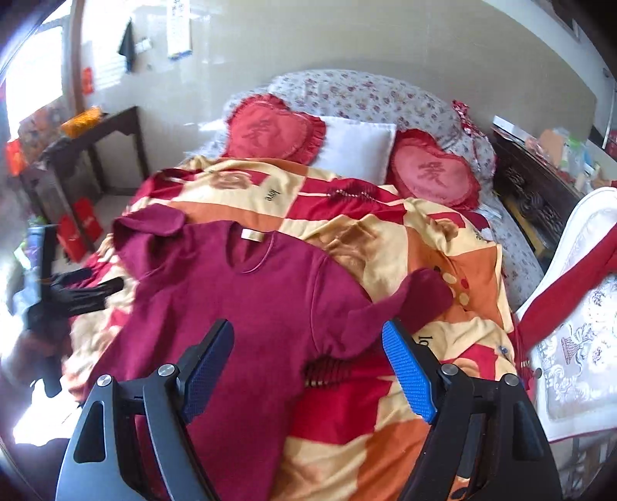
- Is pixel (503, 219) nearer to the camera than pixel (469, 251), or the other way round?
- Pixel (469, 251)
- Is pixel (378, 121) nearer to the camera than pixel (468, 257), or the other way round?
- Pixel (468, 257)
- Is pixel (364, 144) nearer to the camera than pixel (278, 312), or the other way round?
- Pixel (278, 312)
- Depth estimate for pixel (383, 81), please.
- 779mm
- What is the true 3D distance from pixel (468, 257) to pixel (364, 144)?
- 566mm
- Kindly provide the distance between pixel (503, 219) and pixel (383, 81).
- 775mm
